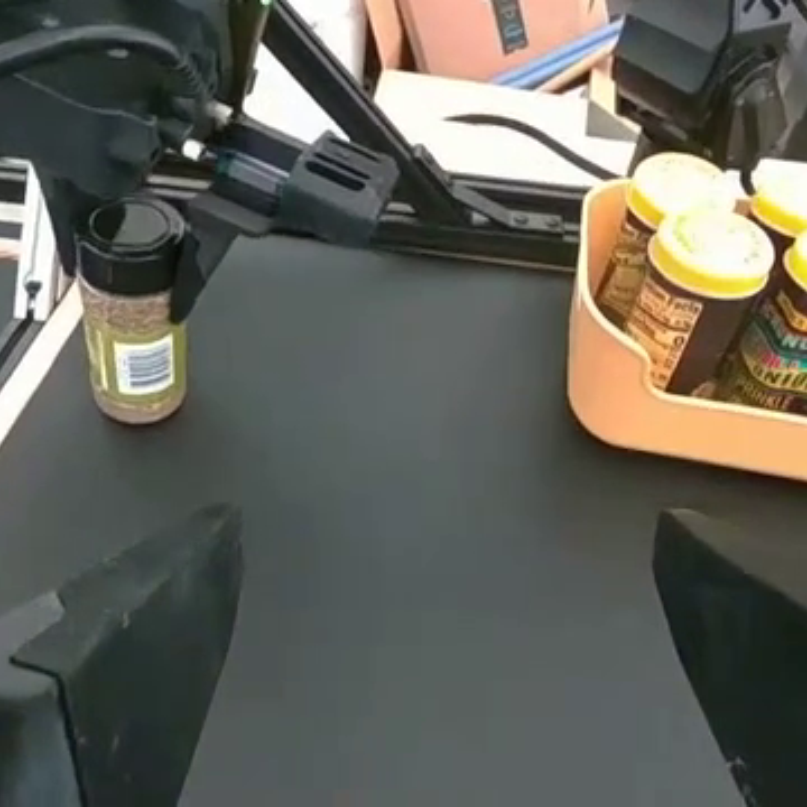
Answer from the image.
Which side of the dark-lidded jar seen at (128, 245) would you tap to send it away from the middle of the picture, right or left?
right

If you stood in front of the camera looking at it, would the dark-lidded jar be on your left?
no

